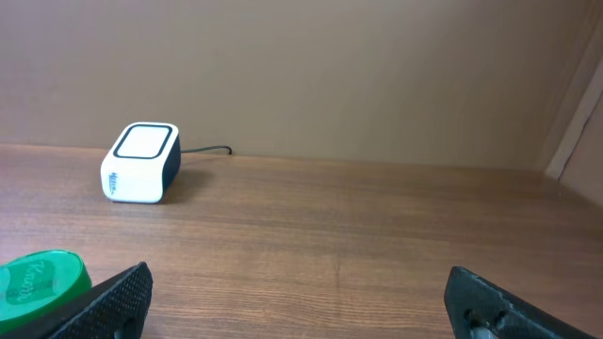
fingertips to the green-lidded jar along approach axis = 89 millimetres
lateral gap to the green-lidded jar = Left 180 millimetres
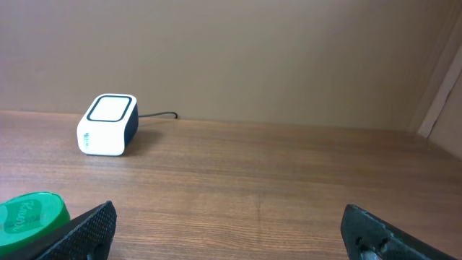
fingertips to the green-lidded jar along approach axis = 91 millimetres
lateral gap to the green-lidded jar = Left 182 millimetres
